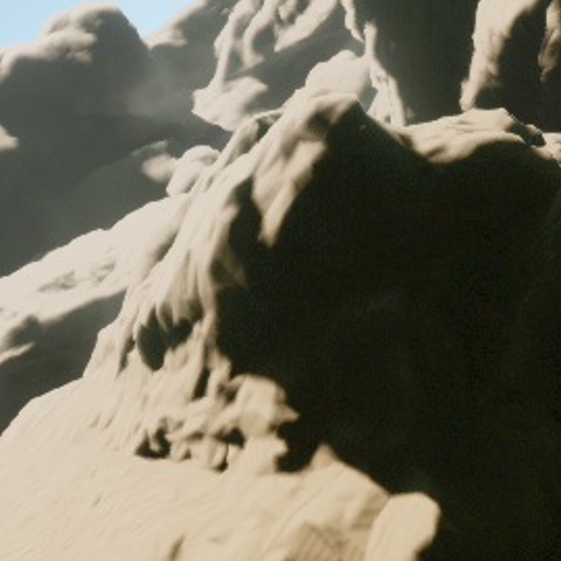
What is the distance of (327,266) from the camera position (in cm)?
1216

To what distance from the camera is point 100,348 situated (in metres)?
24.1

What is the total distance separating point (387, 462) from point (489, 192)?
5331mm

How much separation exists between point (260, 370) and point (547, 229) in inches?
291

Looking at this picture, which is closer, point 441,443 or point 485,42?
point 441,443

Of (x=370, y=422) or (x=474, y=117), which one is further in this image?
(x=474, y=117)

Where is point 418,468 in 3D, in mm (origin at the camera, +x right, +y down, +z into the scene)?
(2266, 3107, 10506)

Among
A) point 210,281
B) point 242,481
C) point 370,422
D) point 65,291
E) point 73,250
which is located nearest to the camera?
point 370,422

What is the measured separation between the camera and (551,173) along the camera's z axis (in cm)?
1267

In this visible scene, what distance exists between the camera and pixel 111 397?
20158 mm

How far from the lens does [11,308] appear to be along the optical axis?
50649mm

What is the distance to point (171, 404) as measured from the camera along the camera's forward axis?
15.4 m

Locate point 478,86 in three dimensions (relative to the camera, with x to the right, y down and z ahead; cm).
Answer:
(1099, -1048, 3738)

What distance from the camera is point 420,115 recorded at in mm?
44363

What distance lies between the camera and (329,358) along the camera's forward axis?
1204 cm

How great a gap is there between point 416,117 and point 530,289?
30194 mm

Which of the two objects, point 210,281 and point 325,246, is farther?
point 210,281

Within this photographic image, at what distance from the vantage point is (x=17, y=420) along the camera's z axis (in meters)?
24.0

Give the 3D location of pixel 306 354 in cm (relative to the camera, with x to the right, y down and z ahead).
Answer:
(50, 143, 1235)

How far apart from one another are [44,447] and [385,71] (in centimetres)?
3408

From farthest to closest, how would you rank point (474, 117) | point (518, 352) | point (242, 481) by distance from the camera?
point (518, 352) → point (474, 117) → point (242, 481)

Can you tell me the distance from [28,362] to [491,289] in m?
41.4

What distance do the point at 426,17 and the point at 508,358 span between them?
103 ft
